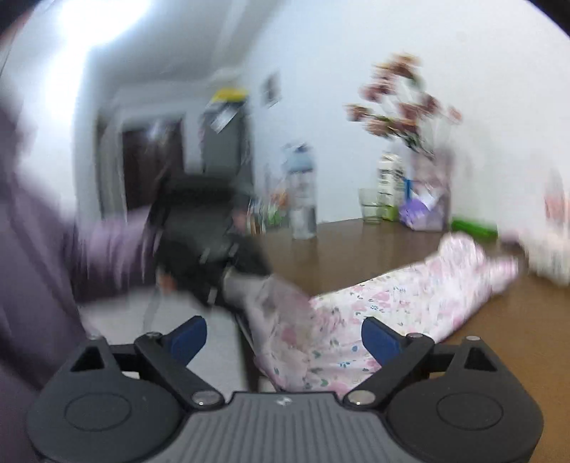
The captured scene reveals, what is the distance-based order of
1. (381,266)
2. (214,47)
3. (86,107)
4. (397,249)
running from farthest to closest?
(214,47)
(86,107)
(397,249)
(381,266)

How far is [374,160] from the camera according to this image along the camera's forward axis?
1.180 meters

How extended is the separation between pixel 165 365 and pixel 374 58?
4.611 ft

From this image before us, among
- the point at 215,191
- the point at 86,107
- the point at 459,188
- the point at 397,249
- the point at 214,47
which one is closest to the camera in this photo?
the point at 215,191

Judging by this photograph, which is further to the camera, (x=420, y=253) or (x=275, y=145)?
(x=275, y=145)

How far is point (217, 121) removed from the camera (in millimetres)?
2825

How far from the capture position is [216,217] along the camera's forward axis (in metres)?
0.277

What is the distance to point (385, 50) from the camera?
87.2 centimetres

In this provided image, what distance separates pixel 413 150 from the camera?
31.51 inches

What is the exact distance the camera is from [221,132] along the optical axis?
9.443 ft

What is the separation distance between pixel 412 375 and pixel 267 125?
2.698 m

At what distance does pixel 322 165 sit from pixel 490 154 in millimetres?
1142

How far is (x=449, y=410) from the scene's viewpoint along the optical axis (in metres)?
0.043

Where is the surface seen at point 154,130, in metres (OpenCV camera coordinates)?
(-2.029, -1.931, 3.373)

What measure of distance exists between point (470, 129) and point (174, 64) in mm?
3790

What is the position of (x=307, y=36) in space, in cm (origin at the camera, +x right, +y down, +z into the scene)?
(15.4, -156.2, 140.0)

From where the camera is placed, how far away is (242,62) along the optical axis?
9.239 ft

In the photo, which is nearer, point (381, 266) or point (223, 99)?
point (381, 266)

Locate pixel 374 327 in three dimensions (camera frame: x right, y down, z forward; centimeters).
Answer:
(4.1, 3.3, 11.5)

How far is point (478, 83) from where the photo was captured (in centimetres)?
54.7

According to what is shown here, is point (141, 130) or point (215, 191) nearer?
point (215, 191)

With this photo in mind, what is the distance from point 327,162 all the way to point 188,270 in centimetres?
151.9

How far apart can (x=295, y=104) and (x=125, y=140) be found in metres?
2.983
